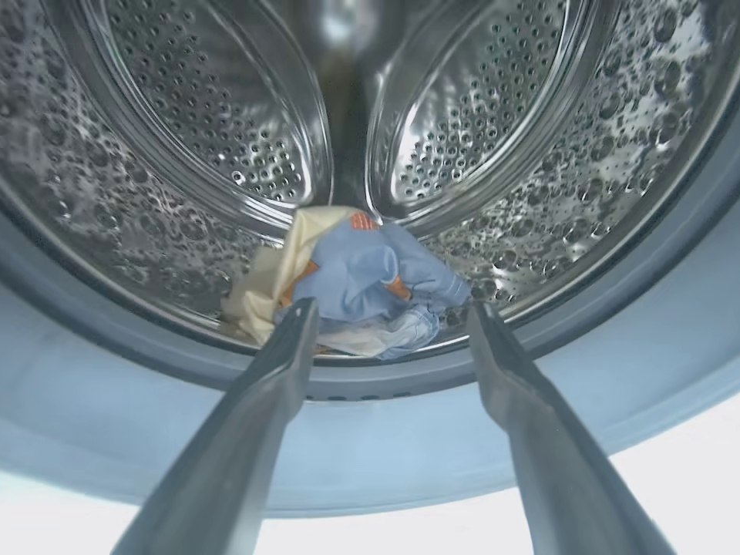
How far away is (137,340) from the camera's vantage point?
0.648 ft

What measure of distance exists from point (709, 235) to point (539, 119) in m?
0.301

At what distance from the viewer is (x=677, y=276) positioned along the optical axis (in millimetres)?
155

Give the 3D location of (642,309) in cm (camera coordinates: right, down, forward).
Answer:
(12.5, 1.5, 16.5)

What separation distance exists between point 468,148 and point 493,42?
0.113m

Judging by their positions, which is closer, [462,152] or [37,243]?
[37,243]

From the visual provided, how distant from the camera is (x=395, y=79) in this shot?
1.311 feet

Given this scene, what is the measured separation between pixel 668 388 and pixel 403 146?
0.372m

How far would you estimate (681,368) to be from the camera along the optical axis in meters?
0.144

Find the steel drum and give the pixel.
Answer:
(220, 115)

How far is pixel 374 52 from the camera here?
0.380 metres

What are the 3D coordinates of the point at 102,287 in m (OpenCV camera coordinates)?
(-0.128, 0.005, 0.191)

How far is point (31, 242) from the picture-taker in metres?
0.167

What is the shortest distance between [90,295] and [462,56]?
0.384 m

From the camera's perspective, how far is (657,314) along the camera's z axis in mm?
158

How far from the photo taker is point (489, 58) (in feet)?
1.251
